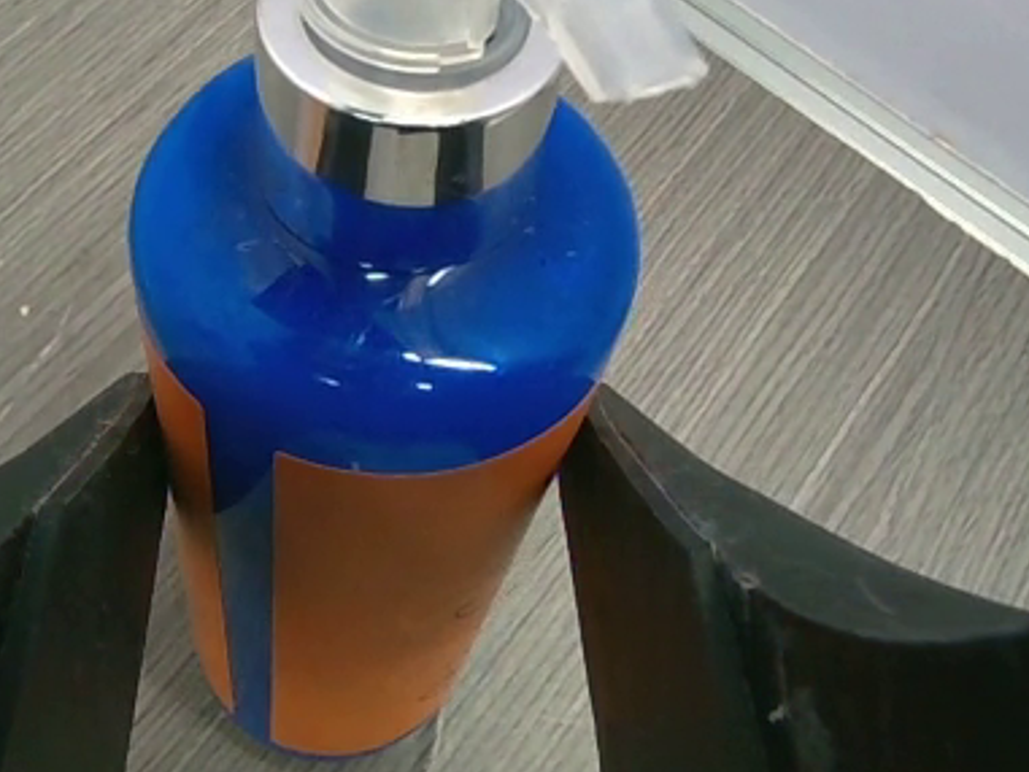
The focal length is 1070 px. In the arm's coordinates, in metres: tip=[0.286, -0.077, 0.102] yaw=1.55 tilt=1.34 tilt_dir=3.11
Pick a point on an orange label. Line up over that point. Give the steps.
Orange label: at (401, 589)
Where the gripper would land: (364, 403)
Error right in the picture: about 0.005 m
Error up in the picture: about -0.026 m
Picture right, in the arm's axes = (cos(yaw), sin(yaw)) = (cos(1.55), sin(1.55)) = (0.021, 1.000)
Picture up, in the arm's axes = (-sin(yaw), cos(yaw)) = (-1.000, 0.021)
Move = error right * picture right + error up * picture up = 0.005 * (0.021, 1.000) + (-0.026) * (-1.000, 0.021) = (0.026, 0.004) m
Goal = tip + move = (0.286, -0.077) + (0.026, 0.004) = (0.312, -0.073) m
Distance to move = sqrt(0.026^2 + 0.004^2) = 0.026 m
Lined up before moving (within 0.02 m)? 0.026 >= 0.02, so no
